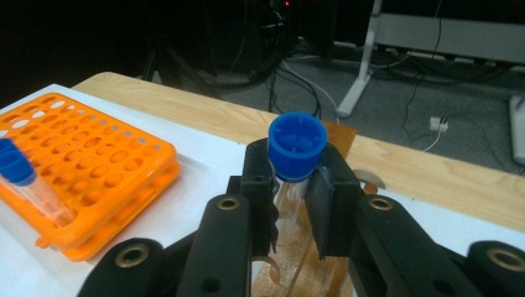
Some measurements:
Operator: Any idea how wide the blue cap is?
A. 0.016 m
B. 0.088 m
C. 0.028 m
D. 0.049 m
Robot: A
